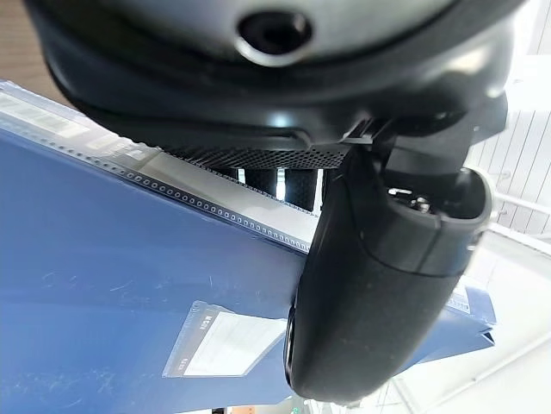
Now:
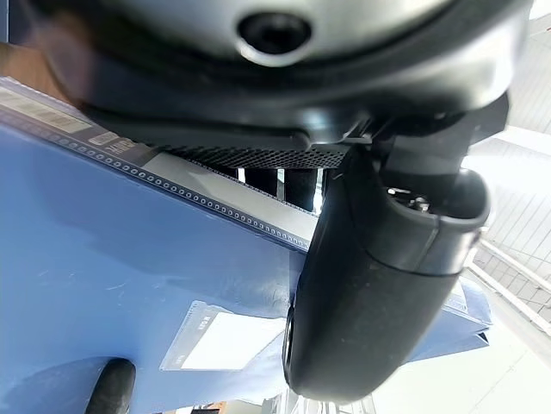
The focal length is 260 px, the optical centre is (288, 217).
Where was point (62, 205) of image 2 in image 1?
out of view
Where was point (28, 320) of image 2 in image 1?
out of view
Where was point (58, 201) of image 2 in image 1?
out of view
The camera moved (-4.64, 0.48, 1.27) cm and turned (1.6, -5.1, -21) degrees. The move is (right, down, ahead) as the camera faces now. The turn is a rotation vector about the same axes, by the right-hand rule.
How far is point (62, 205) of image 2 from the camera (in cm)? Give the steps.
Match in image 1: out of view, so can't triangulate
Depth ≈ 8.4 cm
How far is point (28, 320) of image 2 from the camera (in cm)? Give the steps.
Match in image 1: out of view, so can't triangulate
Depth ≈ 11.4 cm
